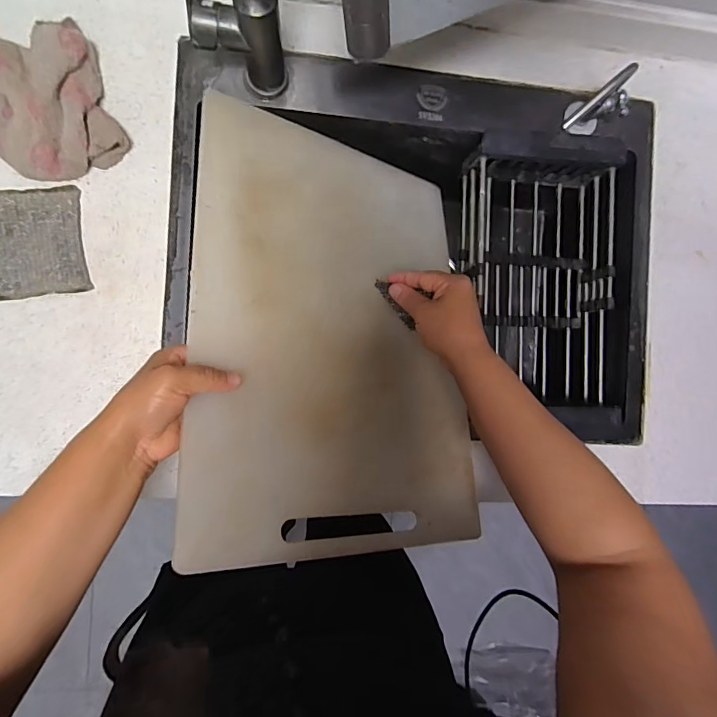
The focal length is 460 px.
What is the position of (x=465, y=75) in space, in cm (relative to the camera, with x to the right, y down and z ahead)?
(13.2, -34.7, 56.2)

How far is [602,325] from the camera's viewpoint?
2.012ft

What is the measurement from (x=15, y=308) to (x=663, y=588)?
0.635m

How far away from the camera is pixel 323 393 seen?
0.430 m

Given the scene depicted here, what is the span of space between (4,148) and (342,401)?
439 millimetres

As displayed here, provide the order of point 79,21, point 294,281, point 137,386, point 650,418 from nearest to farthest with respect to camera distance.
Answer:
point 137,386, point 294,281, point 79,21, point 650,418

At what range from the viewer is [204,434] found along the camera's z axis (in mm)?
367

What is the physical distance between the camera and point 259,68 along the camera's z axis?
19.24 inches

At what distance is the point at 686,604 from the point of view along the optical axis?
0.303 meters

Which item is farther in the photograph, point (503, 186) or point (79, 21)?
point (503, 186)

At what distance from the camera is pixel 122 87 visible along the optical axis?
19.99 inches

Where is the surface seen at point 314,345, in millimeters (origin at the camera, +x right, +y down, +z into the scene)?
(-42, -13, 441)

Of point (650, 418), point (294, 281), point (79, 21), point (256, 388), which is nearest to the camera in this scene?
point (256, 388)

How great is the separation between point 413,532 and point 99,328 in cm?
40.0

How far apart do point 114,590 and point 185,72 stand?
1.835 ft

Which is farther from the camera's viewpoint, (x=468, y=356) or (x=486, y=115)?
(x=486, y=115)

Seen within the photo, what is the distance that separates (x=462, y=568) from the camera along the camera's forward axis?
1.362 m

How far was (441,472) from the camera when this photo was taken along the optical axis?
1.631 feet

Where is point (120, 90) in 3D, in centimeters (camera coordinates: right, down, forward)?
(-26.4, -29.7, 50.7)

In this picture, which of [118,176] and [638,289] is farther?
[638,289]

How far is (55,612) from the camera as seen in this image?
12.32 inches

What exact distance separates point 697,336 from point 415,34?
513 mm

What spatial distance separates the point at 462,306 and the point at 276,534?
258 mm
